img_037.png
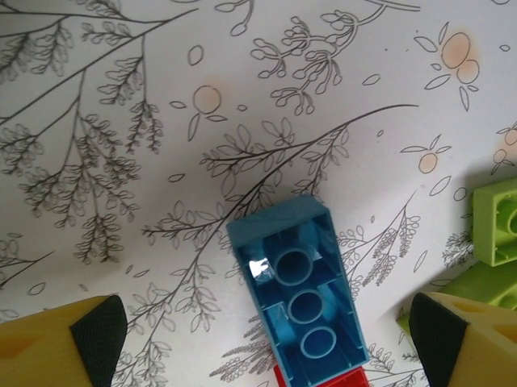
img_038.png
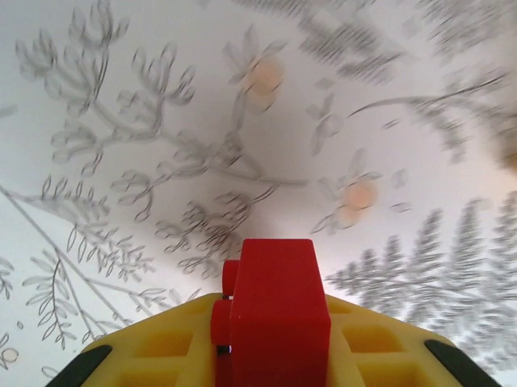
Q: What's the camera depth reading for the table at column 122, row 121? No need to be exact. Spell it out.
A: One hundred five millimetres.
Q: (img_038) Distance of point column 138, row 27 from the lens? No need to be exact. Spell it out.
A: Ninety-nine millimetres.
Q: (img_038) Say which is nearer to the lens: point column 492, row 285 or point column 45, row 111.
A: Point column 45, row 111.
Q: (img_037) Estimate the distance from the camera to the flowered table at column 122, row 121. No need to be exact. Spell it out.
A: Ninety-nine millimetres.
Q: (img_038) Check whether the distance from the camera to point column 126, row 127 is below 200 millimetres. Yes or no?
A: Yes.
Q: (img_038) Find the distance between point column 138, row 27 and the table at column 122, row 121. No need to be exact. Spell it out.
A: Thirty millimetres.
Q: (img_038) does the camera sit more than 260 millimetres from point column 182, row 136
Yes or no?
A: No.
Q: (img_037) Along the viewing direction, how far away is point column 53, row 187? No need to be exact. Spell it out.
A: One hundred millimetres.
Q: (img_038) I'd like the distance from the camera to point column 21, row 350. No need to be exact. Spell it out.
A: One hundred twenty-one millimetres.
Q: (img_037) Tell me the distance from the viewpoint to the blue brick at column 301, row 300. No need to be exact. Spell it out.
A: One hundred eight millimetres.
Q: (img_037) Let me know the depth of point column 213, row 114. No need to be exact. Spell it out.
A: One hundred four millimetres.
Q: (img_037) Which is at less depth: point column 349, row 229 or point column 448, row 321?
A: Point column 448, row 321.
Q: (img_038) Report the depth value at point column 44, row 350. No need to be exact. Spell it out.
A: One hundred twenty-two millimetres.
